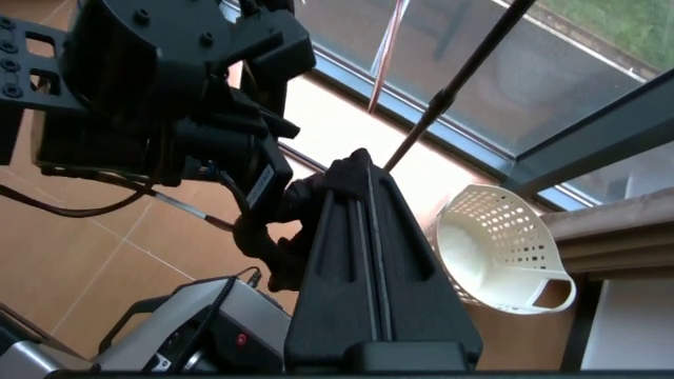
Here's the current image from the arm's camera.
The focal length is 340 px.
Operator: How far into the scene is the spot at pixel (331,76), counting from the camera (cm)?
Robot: 141.0 cm.
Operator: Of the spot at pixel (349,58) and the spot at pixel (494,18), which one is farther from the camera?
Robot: The spot at pixel (349,58).
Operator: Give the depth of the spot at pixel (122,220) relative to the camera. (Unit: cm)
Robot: 119.9 cm.
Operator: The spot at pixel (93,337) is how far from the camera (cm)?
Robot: 107.3 cm.
